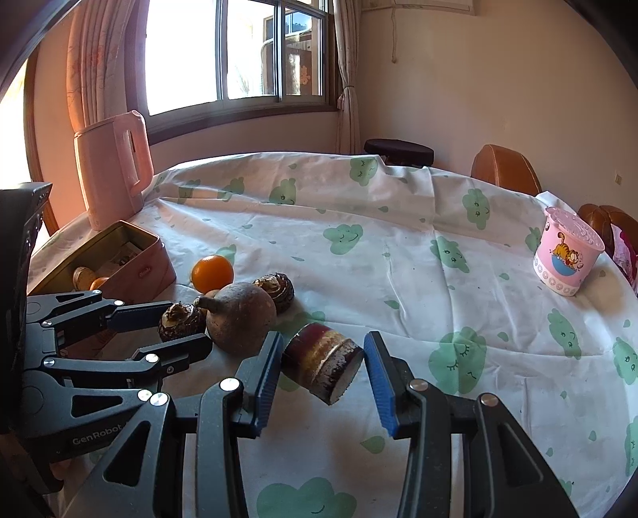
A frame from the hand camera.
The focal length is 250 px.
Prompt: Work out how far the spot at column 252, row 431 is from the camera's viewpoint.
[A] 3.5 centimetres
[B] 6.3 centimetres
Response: [B]

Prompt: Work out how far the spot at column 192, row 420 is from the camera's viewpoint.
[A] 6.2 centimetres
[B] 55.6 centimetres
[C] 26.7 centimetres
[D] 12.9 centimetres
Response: [A]

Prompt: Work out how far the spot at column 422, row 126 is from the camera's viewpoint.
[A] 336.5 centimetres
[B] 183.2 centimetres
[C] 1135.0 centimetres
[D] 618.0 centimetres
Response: [B]

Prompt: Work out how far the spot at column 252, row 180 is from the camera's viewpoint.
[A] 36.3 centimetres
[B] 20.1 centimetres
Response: [A]

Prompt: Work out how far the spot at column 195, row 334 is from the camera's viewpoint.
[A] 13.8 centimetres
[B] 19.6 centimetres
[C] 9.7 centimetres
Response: [A]

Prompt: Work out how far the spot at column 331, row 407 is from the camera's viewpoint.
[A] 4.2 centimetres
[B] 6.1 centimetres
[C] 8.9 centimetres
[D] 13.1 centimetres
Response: [D]

